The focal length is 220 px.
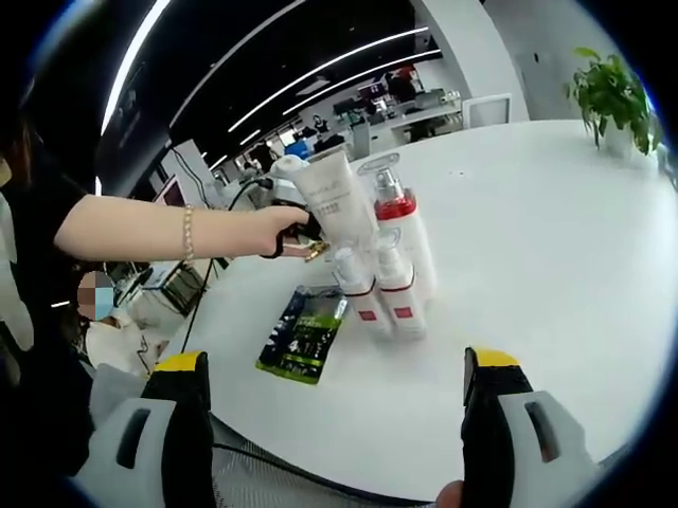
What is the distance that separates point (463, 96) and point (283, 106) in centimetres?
394.0

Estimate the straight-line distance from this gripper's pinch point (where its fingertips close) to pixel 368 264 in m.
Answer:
0.072

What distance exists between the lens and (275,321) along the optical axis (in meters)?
0.348

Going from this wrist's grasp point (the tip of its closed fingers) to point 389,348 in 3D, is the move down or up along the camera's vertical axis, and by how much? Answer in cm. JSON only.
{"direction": "down", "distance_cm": 4.5}

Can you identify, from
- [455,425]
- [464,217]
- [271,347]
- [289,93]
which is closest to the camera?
[455,425]

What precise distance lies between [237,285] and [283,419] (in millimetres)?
405

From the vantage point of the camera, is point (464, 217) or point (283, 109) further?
point (283, 109)

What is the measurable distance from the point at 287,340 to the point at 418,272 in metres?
0.197

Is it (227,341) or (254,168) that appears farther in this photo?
(254,168)

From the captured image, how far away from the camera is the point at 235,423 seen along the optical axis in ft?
0.663

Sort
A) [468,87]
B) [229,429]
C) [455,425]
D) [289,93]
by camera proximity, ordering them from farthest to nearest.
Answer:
[289,93]
[468,87]
[229,429]
[455,425]

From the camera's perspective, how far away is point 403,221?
0.187 meters

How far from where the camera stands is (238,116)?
4.017 meters

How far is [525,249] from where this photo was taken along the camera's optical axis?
21.6cm

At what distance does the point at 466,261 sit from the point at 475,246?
0.034m

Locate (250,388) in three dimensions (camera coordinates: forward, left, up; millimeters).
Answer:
(246, 115, -181)

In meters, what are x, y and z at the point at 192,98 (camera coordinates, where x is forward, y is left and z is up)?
(2.464, 2.395, 2.602)

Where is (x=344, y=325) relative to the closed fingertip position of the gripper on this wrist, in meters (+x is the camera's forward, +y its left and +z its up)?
(0.148, 0.000, -0.035)

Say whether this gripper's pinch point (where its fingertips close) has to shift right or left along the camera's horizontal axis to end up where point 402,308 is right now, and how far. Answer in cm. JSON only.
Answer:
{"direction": "right", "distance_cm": 4.6}

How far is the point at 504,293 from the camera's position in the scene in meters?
0.193

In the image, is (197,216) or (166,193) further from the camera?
(166,193)

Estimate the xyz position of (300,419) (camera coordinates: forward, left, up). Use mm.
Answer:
(187, 38, -174)

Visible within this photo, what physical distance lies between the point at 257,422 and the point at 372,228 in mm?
257

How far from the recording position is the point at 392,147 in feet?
6.952

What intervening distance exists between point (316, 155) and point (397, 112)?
1.786 metres

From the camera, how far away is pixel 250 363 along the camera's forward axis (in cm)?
28.7

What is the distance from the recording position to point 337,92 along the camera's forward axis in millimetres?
4231
